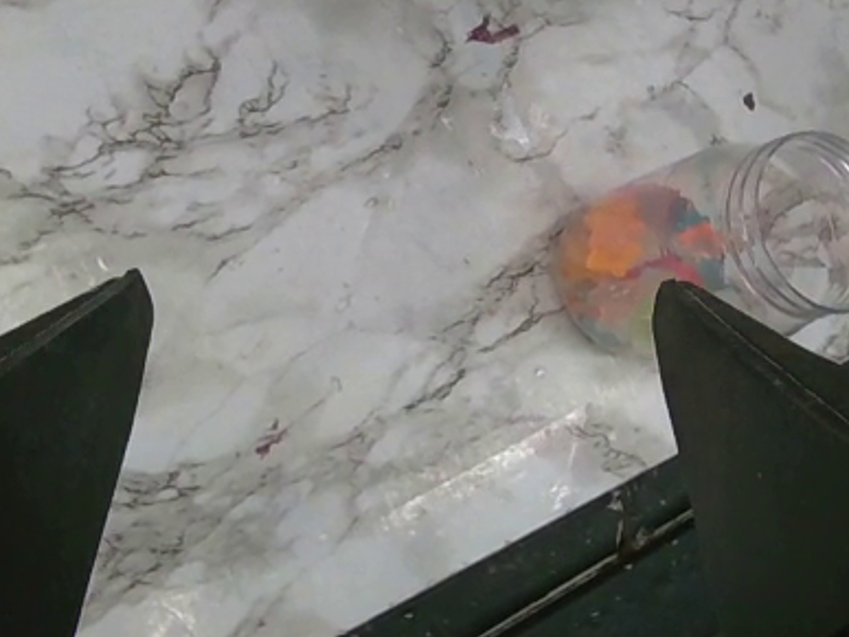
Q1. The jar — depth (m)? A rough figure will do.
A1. 0.28m

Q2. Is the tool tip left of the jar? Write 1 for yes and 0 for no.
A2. 1

